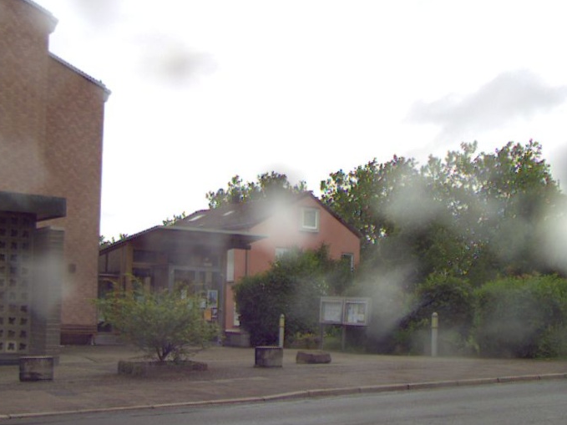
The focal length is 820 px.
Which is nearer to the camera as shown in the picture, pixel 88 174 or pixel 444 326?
pixel 444 326

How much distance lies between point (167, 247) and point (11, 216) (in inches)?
411

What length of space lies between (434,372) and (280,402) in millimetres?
5214

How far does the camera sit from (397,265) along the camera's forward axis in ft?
162

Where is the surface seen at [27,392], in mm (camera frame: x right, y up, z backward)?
(-3893, -2624, -12041)

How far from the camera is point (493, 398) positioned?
38.7ft

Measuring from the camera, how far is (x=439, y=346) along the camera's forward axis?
23.3m

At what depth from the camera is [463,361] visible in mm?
18737

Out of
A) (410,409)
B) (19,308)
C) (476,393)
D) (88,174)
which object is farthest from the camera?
(88,174)

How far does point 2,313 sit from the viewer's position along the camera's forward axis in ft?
65.4

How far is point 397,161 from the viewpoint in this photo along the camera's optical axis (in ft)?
264

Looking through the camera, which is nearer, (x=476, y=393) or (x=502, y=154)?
(x=476, y=393)

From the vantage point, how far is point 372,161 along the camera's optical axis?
261 ft

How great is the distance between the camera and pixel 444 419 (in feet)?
31.5

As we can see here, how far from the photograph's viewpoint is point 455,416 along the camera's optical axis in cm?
984

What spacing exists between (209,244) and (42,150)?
654cm

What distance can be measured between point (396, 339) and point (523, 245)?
25.0m

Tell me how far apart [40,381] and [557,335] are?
1427 cm

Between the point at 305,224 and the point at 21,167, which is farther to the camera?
the point at 305,224

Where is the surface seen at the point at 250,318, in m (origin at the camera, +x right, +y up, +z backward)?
(-1.23, -3.85, -30.60)

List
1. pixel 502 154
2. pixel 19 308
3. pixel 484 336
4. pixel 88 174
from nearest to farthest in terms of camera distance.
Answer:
pixel 19 308 → pixel 484 336 → pixel 88 174 → pixel 502 154

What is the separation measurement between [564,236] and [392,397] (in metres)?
38.2

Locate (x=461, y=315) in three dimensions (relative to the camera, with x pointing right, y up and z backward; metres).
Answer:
(5.20, -2.93, -24.47)
